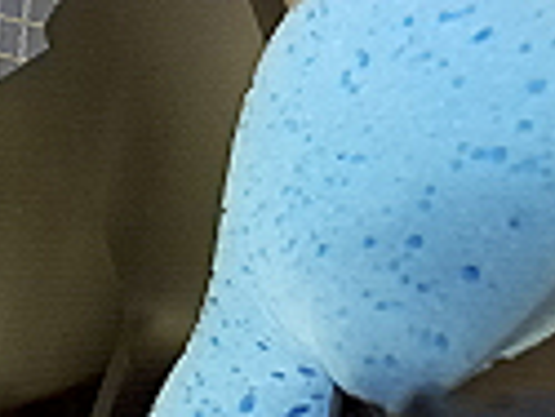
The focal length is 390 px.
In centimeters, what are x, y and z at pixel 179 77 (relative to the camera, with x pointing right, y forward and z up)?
(-5.0, 20.6, 6.8)

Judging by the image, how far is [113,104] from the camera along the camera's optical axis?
8.67 inches

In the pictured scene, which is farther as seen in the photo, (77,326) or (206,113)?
(77,326)

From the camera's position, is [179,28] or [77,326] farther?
[77,326]

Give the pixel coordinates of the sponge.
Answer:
(437,188)

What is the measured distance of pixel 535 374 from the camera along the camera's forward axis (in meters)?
0.150

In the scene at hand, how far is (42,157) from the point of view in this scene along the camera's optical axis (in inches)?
11.38

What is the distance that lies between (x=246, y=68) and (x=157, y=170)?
0.071 m

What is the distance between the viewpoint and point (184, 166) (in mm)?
204

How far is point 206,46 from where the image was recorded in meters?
0.200

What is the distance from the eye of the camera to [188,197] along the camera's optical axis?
0.667 ft

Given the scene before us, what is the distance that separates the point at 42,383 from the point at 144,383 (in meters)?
0.134

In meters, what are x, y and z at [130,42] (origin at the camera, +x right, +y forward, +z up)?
(-0.079, 0.216, 0.091)

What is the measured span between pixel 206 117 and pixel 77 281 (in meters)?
0.150

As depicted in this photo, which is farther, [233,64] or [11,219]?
[11,219]

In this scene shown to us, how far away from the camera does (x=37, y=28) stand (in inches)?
22.52

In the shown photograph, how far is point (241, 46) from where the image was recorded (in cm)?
19.3

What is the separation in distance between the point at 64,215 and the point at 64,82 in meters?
0.092
